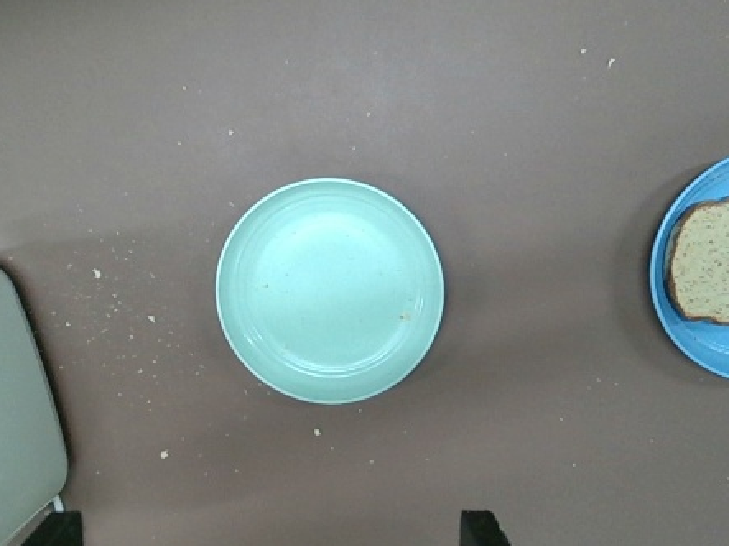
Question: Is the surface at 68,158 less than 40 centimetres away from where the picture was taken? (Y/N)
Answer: N

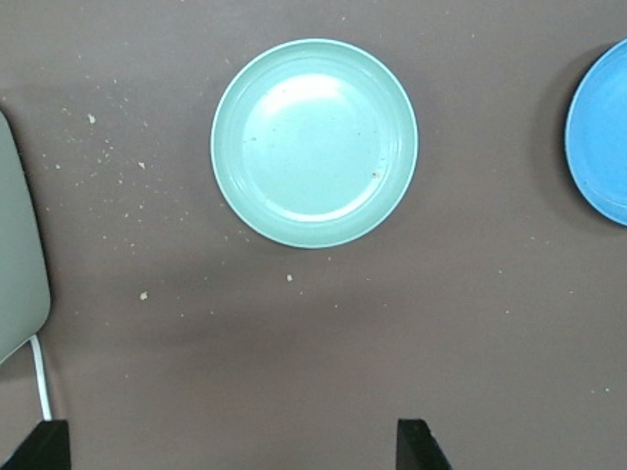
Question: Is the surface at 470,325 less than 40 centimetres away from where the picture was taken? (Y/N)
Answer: N

